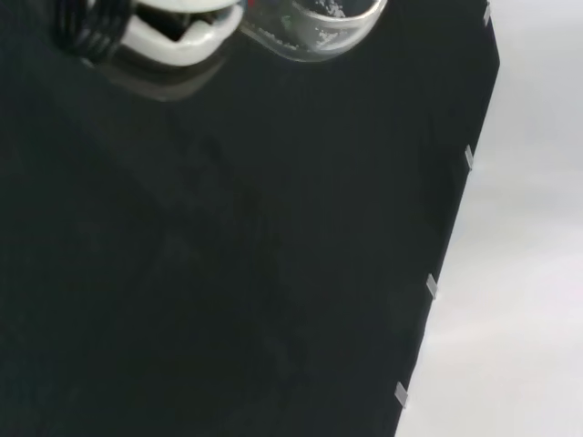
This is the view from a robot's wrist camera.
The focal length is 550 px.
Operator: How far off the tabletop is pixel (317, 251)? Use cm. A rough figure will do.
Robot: Measured up from the tabletop, pixel (317, 251) is at 0 cm.
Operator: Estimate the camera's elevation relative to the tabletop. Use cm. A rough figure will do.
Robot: The lens's height over the tabletop is 29 cm.
